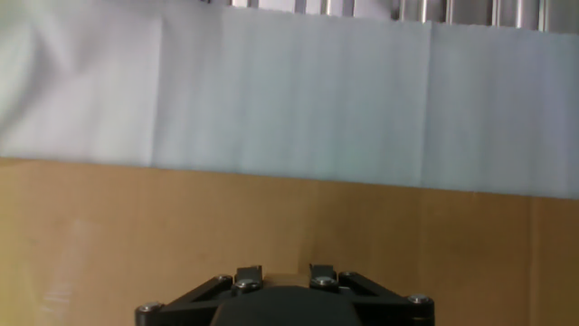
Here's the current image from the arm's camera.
From this vantage point, how far off is pixel (456,43)? Measure in metres. Answer in a sentence.

As far as I can tell, pixel (456,43) is 0.334 m from the camera.

Can you tell how far pixel (137,139) is from the camera? Measure in metres. Answer in a sentence.

The estimated depth of pixel (137,139) from the camera is 0.325 m.

is pixel (454,268) further away than 0.1 m from cam
Reply YES or NO.

YES

Quick one: depth of pixel (104,33)? Measure in metres. Answer in a sentence.

The distance between the lens and pixel (104,33) is 0.331 m.

How far from pixel (456,43) is pixel (440,287)? Measure in metres. Answer in a sentence.

As the crow flies, pixel (440,287) to pixel (456,43) is 0.194 m.

